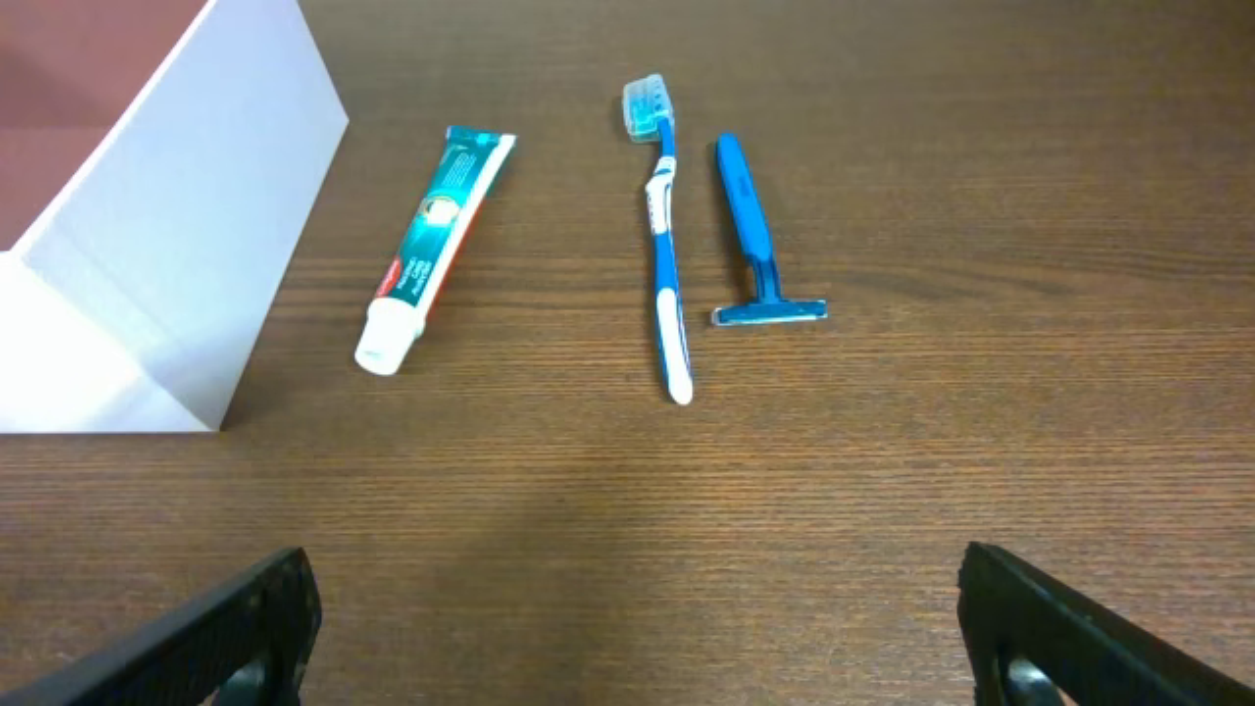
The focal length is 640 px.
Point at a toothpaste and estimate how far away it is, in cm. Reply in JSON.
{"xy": [477, 148], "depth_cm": 31.0}
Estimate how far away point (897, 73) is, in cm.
35.5
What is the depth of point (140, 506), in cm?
21.9
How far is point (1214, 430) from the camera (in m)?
0.221
